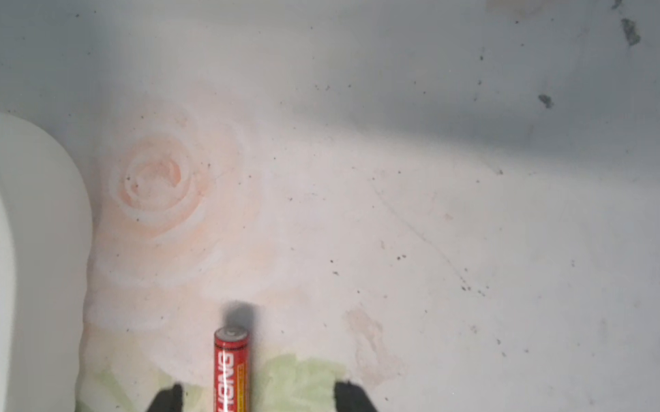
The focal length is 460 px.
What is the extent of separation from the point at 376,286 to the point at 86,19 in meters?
0.149

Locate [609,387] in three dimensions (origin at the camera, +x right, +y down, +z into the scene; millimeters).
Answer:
(94, 56, 191)

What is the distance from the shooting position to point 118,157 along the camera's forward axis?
6.76 inches

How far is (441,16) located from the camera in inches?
6.54

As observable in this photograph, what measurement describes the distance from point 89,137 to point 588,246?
0.615ft

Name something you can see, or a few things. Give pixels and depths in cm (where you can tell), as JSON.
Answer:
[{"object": "red battery", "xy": [232, 400], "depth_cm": 17.7}, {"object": "box", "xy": [41, 216]}]

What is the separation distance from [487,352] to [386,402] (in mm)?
41

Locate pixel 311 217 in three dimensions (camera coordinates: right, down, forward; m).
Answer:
(-0.008, 0.003, 0.178)

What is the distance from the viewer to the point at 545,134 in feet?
0.573

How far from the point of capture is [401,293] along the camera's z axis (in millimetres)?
184

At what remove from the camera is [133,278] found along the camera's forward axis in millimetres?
181

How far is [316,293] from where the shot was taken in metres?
0.183

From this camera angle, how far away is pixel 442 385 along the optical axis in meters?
0.190

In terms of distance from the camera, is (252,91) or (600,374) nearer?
(252,91)

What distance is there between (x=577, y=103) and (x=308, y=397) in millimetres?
139

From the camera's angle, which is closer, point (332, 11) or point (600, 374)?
point (332, 11)

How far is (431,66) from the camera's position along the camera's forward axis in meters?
0.169
